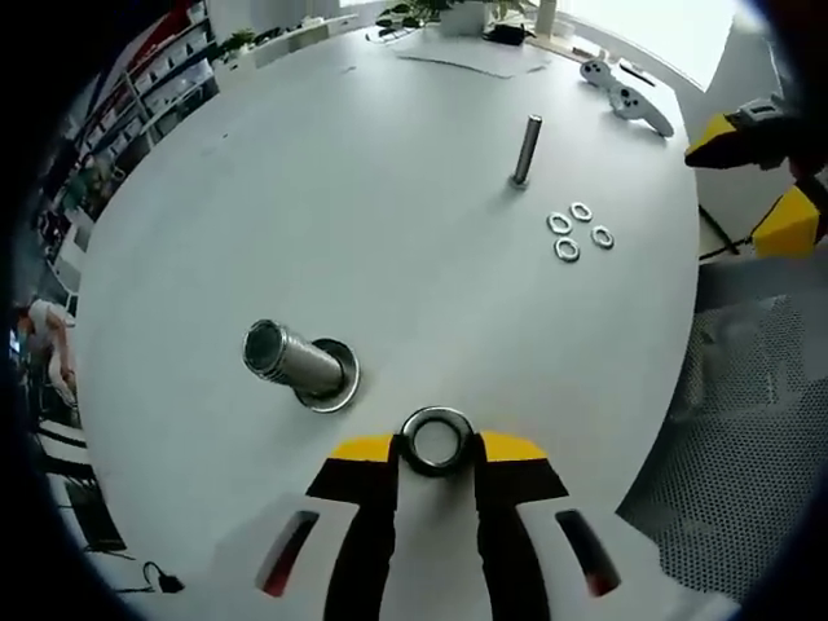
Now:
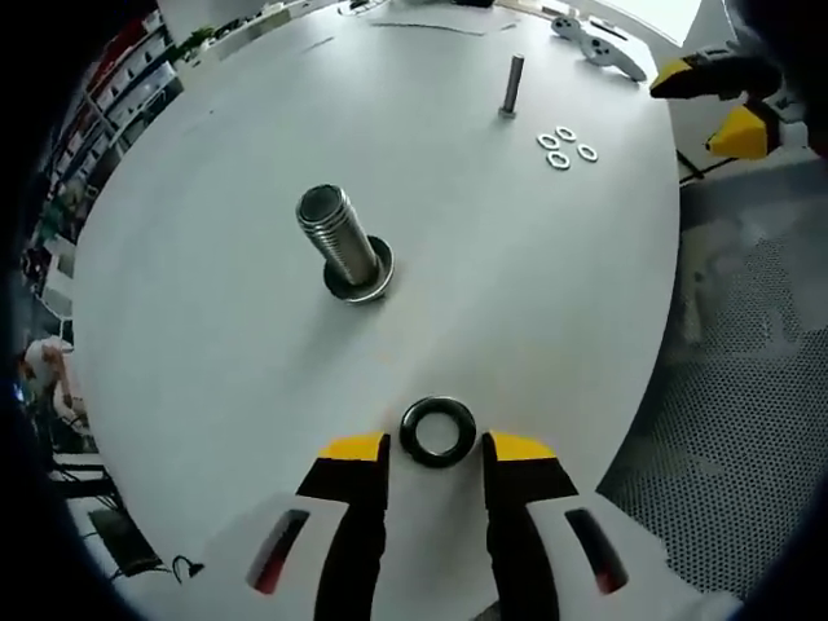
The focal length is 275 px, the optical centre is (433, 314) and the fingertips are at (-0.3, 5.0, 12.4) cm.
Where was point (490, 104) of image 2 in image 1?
[503, 169]
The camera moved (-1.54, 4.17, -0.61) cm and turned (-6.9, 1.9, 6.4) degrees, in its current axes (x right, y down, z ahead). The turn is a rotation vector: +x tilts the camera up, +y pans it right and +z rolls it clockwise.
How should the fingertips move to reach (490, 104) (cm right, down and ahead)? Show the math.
In image 1: (503, 169)
Lens distortion: too large to triangulate
Depth ~ 18.8 cm
Right of the camera ~ 5.2 cm
Down from the camera ~ -18.8 cm
From the fingertips = (right, down, depth) - fingertips = (5.2, -18.8, 18.8) - (-0.3, 5.0, 12.4) = (5.5, -23.8, 6.4) cm
If I closed now, would that point be between the fingertips? no
